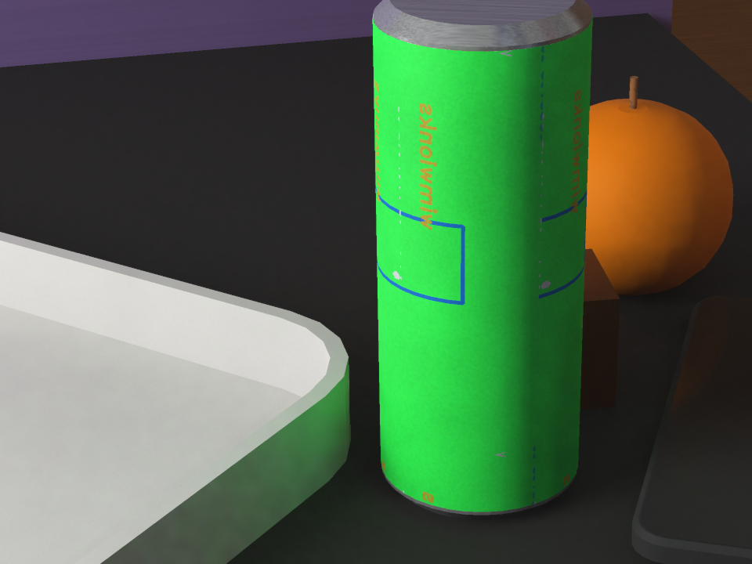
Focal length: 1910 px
The surface at <222, 352> is how far from the camera? (Unit: mm) Return JSON.
Answer: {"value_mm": 566}
In three-dimensional space, how far apart are the can at <481, 248> and the surface at <222, 352>? (Unit: mm) Return JSON.
Answer: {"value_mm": 130}
From the camera's point of view, is the surface at <388, 180> or the surface at <173, 33> farther away? Return JSON.
Answer: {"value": "surface at <173, 33>"}
Figure out whether the surface at <577, 286> or the surface at <732, 313> is nearer the camera. Return JSON.
Answer: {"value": "surface at <577, 286>"}
Ranking the surface at <385, 146> and the surface at <83, 125> by distance from the camera, which comes out farther? Return JSON.
Answer: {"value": "surface at <83, 125>"}
